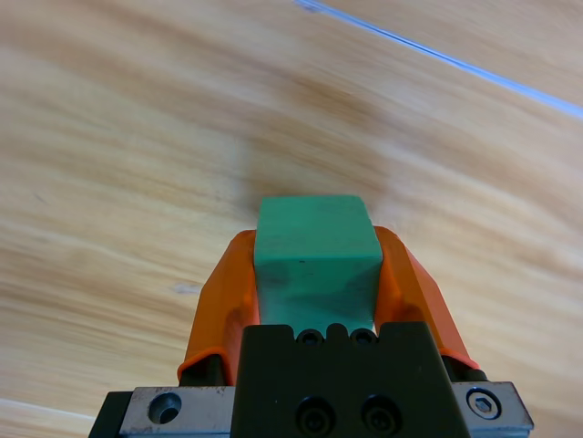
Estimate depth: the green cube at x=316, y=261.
11.3 centimetres.
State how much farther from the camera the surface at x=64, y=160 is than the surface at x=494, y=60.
2.4 centimetres.
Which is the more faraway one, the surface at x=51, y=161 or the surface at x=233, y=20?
The surface at x=51, y=161.
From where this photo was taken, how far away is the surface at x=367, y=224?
12.5 centimetres.
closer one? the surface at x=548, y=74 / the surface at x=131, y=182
The surface at x=548, y=74.
